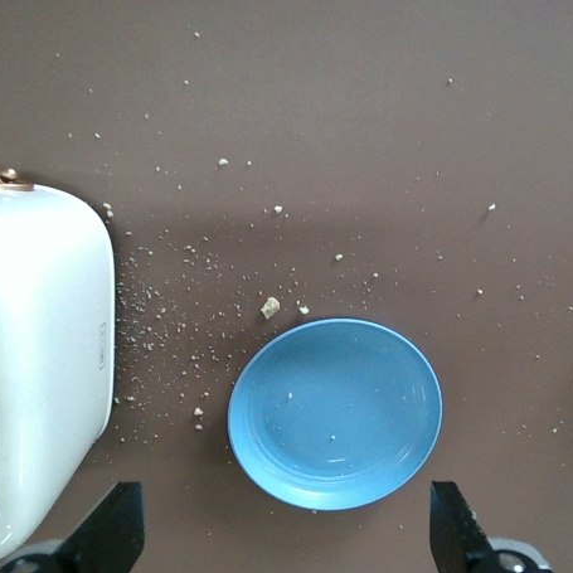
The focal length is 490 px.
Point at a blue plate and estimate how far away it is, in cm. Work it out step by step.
Pixel: (336, 411)
Opposite edges: (228, 414), (442, 414)
Span in the image = 442 − 228 = 214 px
Actual span ≈ 19.7 cm
Depth = focal length × actual span / span in the image = 490 × 19.7 / 214 = 45.1 cm
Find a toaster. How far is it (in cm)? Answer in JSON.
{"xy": [6, 378], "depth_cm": 26.3}
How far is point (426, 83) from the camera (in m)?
0.393
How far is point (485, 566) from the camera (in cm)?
10.3
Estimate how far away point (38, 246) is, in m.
0.283
